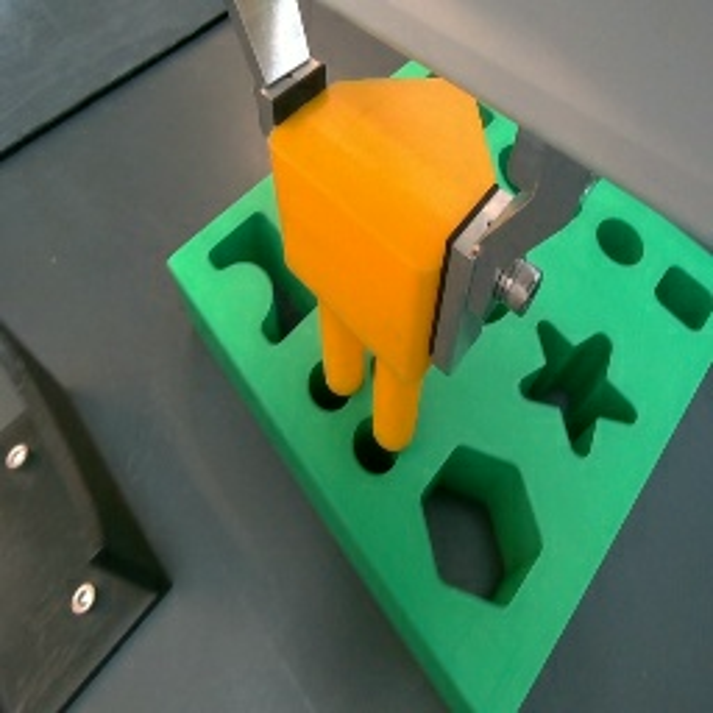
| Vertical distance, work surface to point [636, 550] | 0 cm. |
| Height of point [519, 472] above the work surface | 5 cm. |
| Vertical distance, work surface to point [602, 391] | 4 cm. |
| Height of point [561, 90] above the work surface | 20 cm. |
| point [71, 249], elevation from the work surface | 0 cm. |
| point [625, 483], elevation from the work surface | 5 cm. |
